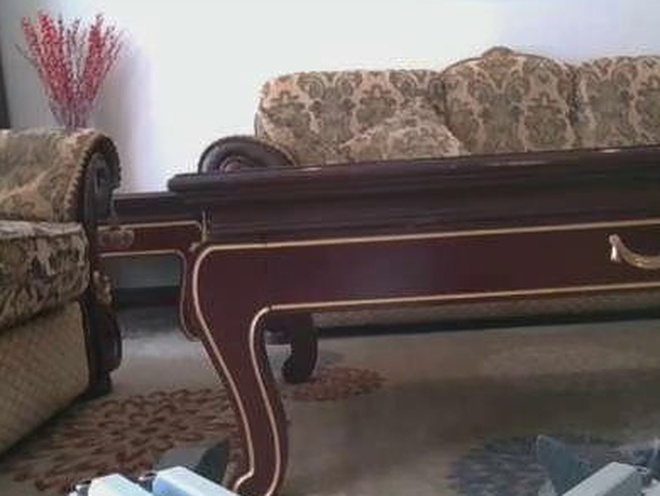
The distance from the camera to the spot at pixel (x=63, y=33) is 115 inches.
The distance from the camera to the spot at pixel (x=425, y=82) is 106 inches.
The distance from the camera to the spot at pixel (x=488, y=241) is 37 inches.
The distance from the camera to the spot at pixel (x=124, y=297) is 118 inches.
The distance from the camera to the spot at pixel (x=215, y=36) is 118 inches.
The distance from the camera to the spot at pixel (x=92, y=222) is 63 inches.
